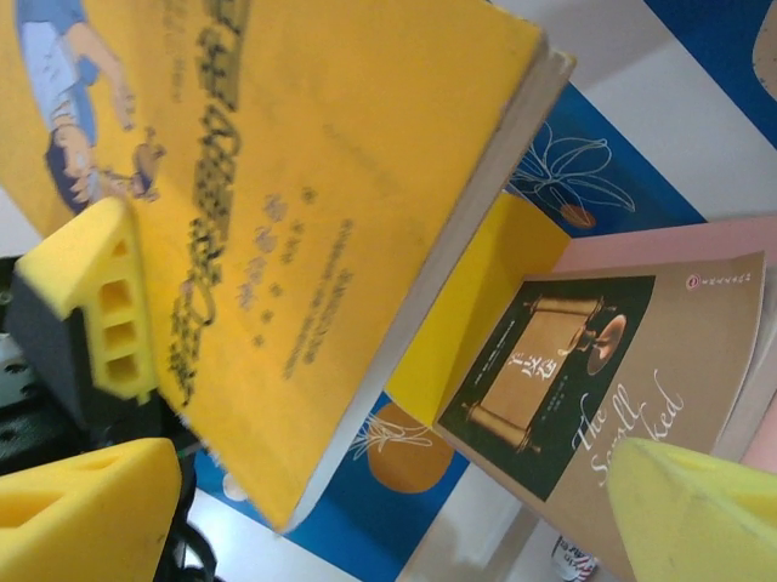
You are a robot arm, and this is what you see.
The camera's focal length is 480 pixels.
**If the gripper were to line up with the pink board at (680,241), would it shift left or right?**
right

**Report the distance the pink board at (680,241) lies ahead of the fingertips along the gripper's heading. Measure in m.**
0.208

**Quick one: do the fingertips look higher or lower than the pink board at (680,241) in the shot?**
lower

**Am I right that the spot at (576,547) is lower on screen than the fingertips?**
yes

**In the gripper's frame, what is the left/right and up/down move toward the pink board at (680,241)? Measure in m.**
right 0.179, down 0.032

